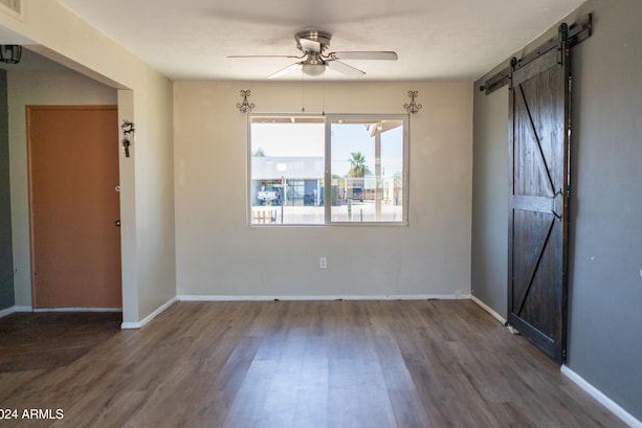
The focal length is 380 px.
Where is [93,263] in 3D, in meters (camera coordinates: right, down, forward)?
(-2.44, 0.53, 4.12)

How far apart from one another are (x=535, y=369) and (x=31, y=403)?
11.0 feet

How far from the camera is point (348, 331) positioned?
356 cm

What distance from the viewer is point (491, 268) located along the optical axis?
158 inches

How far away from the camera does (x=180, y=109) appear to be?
448 centimetres

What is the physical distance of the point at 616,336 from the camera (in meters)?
2.22

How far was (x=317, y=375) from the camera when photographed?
271 centimetres

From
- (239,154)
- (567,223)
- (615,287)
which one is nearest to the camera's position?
(615,287)

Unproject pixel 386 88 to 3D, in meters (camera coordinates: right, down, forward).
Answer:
(0.78, -1.48, 4.46)

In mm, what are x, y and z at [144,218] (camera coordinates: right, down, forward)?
(-1738, 41, 3758)

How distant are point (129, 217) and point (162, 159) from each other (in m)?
0.87

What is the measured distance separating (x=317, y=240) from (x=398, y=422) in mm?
2596

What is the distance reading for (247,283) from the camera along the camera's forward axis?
4582 millimetres

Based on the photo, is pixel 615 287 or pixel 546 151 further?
pixel 546 151

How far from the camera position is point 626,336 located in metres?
2.14

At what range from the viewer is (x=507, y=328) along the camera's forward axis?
358cm

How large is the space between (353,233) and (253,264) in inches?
49.0

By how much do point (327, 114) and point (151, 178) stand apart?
2.07 meters

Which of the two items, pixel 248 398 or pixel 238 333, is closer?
pixel 248 398

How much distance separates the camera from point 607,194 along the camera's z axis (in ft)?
7.55

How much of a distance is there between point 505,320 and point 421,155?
78.7 inches

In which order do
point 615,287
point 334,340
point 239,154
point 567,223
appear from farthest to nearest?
point 239,154 → point 334,340 → point 567,223 → point 615,287
